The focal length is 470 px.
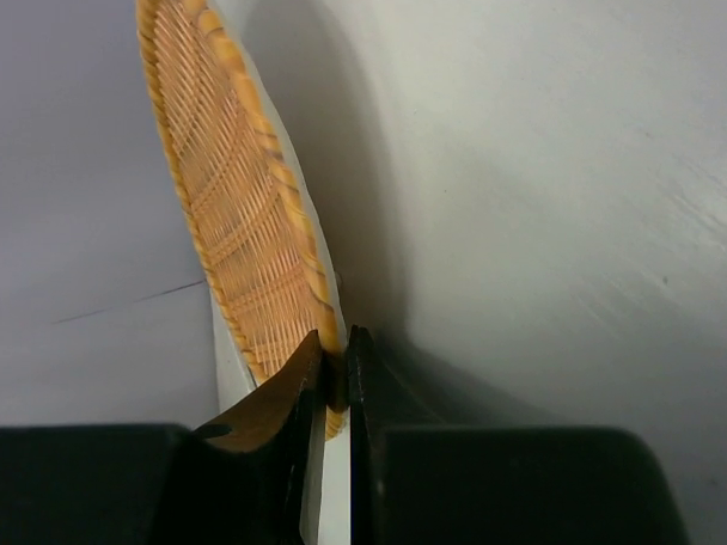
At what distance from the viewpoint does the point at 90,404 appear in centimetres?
48.4

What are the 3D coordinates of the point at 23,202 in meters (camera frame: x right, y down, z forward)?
(-0.222, -0.046, 0.303)

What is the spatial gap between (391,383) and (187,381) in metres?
0.49

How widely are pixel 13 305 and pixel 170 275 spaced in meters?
0.12

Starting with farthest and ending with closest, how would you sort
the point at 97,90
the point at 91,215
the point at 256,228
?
the point at 91,215, the point at 97,90, the point at 256,228

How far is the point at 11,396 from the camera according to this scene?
425mm

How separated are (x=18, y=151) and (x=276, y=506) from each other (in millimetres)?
311

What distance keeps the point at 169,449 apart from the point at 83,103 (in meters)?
0.31

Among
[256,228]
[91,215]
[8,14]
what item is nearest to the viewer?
[256,228]

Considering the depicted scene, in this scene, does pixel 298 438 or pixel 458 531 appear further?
pixel 298 438

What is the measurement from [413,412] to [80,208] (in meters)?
0.33

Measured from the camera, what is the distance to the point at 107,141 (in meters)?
0.30

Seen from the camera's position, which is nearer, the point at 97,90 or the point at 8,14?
the point at 8,14

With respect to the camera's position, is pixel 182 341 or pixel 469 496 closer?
pixel 469 496

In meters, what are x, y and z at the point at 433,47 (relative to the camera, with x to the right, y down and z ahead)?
(0.013, -0.041, 0.087)

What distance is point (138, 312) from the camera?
16.53 inches

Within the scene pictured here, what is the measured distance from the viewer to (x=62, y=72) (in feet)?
0.86

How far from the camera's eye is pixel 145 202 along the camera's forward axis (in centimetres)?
34.2

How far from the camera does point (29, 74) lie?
255 millimetres

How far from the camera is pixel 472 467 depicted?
0.03 meters

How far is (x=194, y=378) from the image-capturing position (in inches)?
20.88

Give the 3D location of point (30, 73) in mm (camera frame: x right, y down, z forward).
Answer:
(-183, -109, 255)

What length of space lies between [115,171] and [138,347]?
0.666ft
